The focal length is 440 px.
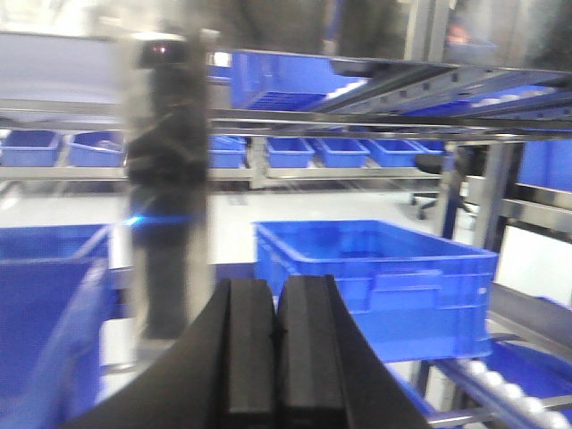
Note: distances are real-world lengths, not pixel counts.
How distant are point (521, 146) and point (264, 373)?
1.16 m

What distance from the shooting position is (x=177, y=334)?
216mm

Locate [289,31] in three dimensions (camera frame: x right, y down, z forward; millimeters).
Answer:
(4, -72, 196)

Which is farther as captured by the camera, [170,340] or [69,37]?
[170,340]

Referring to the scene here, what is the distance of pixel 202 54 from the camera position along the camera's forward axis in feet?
0.62

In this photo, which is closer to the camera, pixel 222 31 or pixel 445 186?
pixel 222 31

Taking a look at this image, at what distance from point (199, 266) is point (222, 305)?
11.2 centimetres

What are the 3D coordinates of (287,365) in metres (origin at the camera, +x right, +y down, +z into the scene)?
(0.002, 0.031, 0.081)

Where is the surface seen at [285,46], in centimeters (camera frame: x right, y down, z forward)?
(0.3, -6.6, 19.8)

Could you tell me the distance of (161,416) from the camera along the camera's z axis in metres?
0.07

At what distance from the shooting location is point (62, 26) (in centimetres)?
17.5

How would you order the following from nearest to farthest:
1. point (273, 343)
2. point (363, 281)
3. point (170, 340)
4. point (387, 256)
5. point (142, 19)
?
point (273, 343)
point (142, 19)
point (170, 340)
point (363, 281)
point (387, 256)

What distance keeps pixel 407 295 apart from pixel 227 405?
0.63 metres

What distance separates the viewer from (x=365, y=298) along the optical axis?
0.65 meters

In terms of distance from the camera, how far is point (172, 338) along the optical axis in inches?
8.53

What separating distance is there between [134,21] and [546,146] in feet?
4.07

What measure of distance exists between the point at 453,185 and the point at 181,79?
0.95m

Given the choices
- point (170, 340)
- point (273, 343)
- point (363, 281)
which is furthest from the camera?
point (363, 281)

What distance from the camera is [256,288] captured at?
11.0 centimetres

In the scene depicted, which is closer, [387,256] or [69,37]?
[69,37]

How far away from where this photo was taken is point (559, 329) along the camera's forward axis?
0.85 metres

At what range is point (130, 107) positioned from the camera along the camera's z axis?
190mm

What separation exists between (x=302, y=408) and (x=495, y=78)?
316 millimetres
